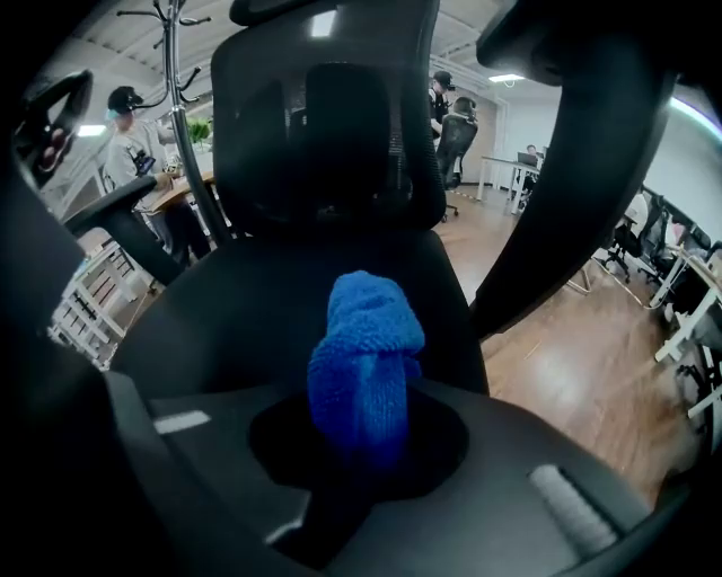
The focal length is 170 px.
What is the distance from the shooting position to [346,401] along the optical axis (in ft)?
0.202

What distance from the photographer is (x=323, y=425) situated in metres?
0.062

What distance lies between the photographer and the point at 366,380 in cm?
6.3

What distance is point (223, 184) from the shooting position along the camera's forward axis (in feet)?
0.870

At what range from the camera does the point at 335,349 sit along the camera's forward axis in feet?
0.218

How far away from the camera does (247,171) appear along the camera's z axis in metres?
0.247

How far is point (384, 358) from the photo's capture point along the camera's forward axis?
0.068 metres

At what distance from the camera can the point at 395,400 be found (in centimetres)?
6.4

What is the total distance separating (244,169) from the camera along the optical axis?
24.4 centimetres
